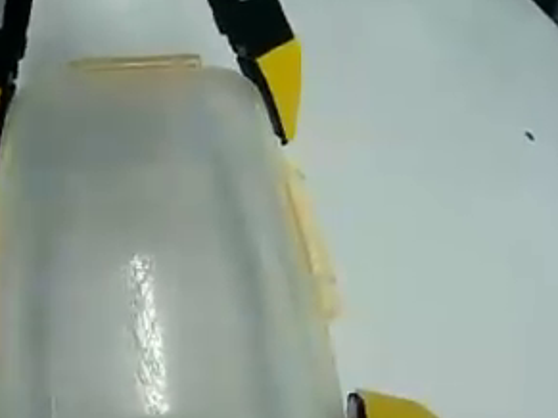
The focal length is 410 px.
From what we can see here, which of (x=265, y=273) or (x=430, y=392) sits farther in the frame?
(x=430, y=392)

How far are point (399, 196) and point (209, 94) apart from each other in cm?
16.0

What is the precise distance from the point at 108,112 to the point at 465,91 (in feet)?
1.173

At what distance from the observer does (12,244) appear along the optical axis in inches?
3.86

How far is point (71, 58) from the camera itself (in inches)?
10.04

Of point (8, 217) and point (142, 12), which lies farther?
point (142, 12)

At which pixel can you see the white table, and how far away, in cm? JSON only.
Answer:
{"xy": [493, 188], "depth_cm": 29.9}

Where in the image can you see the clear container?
(144, 303)

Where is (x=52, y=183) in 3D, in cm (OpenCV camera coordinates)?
(-6.9, -0.8, 11.0)

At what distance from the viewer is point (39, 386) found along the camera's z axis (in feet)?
0.265

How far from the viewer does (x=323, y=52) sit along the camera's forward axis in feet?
1.082

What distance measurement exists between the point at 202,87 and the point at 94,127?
45 mm

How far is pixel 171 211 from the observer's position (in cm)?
11.6

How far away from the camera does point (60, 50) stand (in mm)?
257

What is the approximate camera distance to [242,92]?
6.14 inches

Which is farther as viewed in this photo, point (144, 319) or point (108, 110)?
point (108, 110)

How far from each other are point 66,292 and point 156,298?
0.081ft

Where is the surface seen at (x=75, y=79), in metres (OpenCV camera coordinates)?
(-0.076, -0.051, 0.136)

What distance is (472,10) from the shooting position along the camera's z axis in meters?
0.531
